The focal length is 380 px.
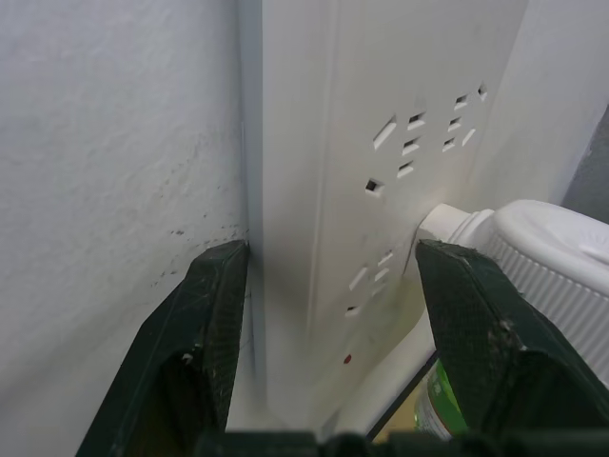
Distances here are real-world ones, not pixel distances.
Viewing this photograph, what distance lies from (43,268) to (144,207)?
2.3 centimetres

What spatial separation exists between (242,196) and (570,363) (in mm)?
79

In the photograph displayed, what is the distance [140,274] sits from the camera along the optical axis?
9.2cm

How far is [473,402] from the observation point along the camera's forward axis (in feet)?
0.236

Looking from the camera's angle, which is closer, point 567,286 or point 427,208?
point 567,286

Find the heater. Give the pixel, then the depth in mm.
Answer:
(561,258), 88 mm

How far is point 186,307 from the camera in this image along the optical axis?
7.0 cm

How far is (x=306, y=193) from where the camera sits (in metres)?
0.082

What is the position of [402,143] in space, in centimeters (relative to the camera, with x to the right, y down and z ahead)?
(2.5, -2.1, 9.5)

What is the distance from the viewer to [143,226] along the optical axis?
87mm

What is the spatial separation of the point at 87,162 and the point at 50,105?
0.012 metres

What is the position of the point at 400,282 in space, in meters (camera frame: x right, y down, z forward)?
(0.034, 0.019, 0.135)

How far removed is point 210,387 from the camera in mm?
65

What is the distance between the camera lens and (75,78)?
65mm

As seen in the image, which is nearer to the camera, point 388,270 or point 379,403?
point 388,270

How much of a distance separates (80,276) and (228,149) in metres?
0.044

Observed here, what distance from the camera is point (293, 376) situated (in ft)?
0.397

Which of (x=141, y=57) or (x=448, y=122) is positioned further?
(x=448, y=122)
